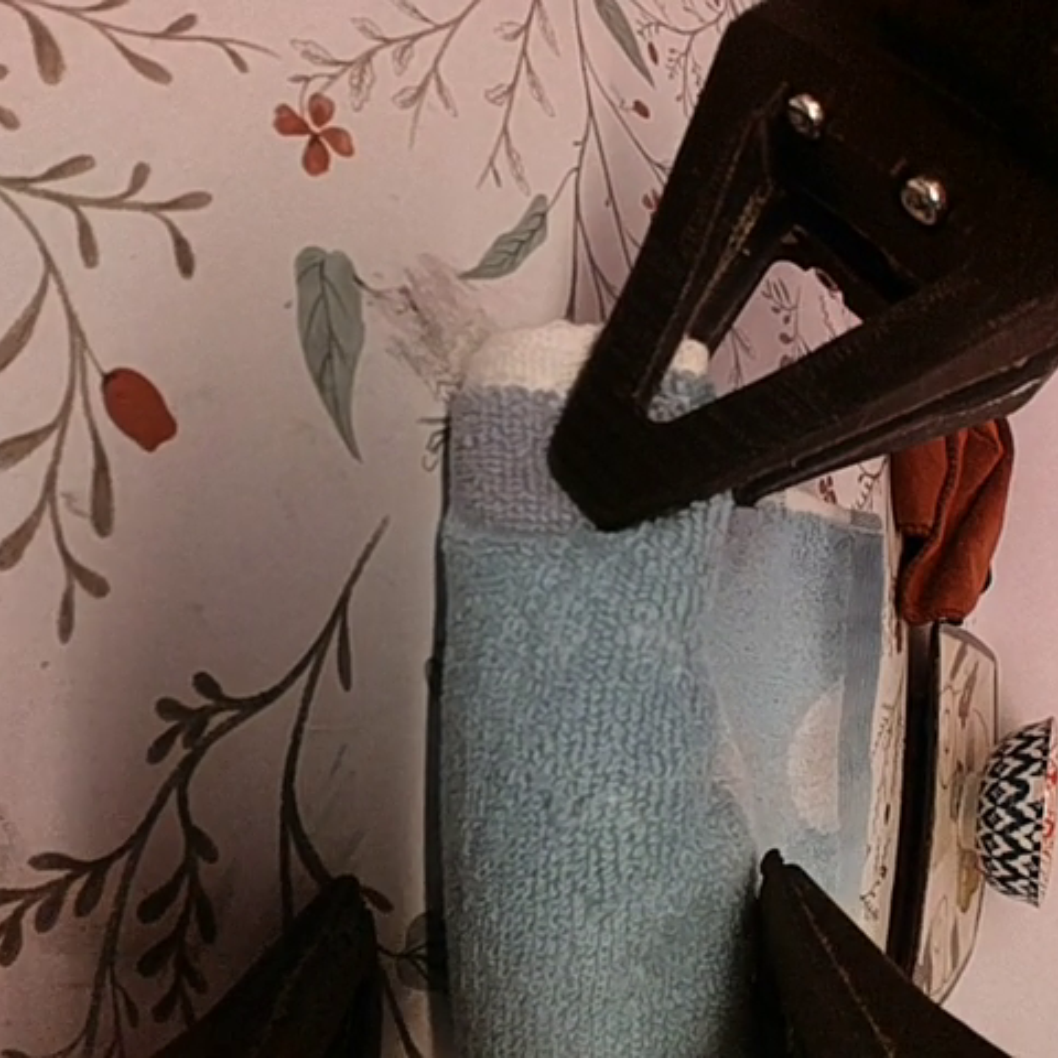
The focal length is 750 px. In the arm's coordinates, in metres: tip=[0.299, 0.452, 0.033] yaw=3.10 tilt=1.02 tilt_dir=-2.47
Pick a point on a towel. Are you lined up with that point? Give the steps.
Towel: at (657, 688)
Where the gripper would land if it went straight down: (566, 907)
Offset right in the picture: about 0.007 m
Offset up in the picture: about 0.030 m
Picture right, in the arm's axes = (cos(yaw), sin(yaw)) = (cos(3.10), sin(3.10)) = (-0.999, 0.042)
Picture up, in the arm's axes = (-sin(yaw), cos(yaw)) = (-0.042, -0.999)
Move = offset right * picture right + offset up * picture up = 0.007 * (-0.999, 0.042) + 0.030 * (-0.042, -0.999) = (-0.008, -0.030) m
Goal = tip + move = (0.299, 0.452) + (-0.008, -0.030) = (0.291, 0.422) m
Length of the move = sqrt((-0.008)^2 + (-0.030)^2) = 0.031 m
Lined up (within 0.02 m)? 0.031 >= 0.02, so no
